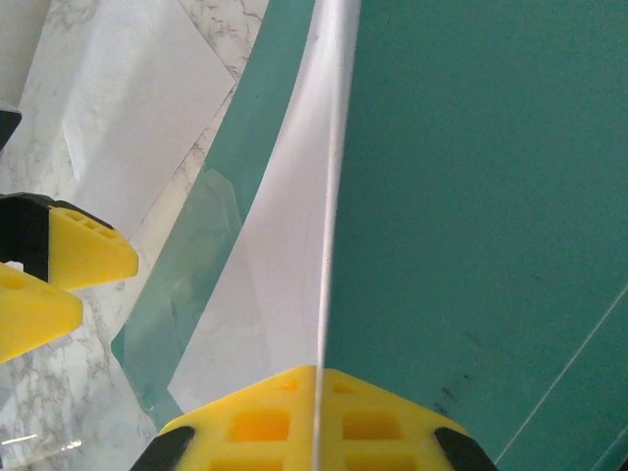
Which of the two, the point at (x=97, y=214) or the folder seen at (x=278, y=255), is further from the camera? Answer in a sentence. Seen from the camera, of the point at (x=97, y=214) and the folder seen at (x=278, y=255) the further one is the point at (x=97, y=214).
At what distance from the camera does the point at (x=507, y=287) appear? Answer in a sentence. The estimated depth of the point at (x=507, y=287) from the camera is 14.1 cm.
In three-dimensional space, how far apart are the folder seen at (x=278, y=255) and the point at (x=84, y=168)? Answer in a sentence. Between the folder seen at (x=278, y=255) and the point at (x=84, y=168), the distance is 29.2 cm.
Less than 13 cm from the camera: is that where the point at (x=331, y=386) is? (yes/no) yes
